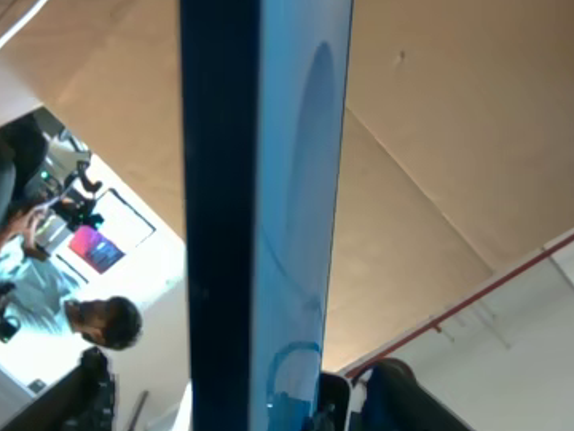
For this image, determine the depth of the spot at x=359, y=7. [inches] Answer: That's 32.5 inches.
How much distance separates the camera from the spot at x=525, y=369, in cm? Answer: Somewhere near 306.8 centimeters.
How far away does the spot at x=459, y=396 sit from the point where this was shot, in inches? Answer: It's 130.1 inches away.
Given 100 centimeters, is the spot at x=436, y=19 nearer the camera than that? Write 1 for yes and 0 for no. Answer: 1
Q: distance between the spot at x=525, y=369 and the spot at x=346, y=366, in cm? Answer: Roughly 237.8 centimeters in a straight line.
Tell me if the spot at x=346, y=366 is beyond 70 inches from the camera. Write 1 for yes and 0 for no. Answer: 0
